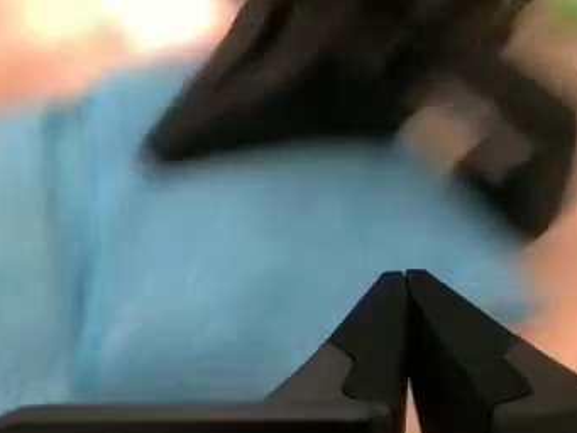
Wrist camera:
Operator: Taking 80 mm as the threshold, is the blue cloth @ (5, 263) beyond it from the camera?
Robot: yes
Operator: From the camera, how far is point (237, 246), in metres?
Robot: 0.165 m
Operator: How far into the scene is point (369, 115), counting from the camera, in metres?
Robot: 0.182 m
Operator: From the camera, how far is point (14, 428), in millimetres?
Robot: 38 mm
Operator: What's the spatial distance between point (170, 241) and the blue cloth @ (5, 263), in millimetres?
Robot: 46 mm
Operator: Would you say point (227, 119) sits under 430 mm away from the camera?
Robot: yes
